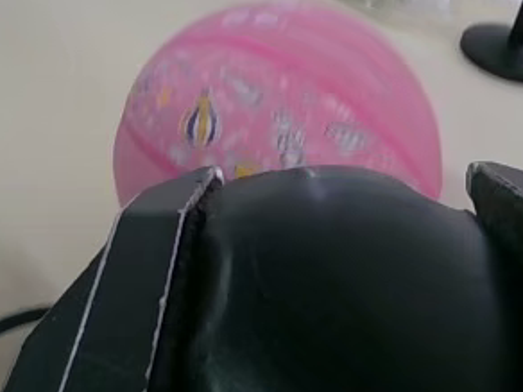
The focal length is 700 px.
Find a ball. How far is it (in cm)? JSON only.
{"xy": [274, 106], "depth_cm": 30.8}
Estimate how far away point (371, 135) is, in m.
0.315
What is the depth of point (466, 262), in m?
0.073
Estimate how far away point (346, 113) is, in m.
0.312
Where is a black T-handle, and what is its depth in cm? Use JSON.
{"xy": [334, 382], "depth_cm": 6.2}
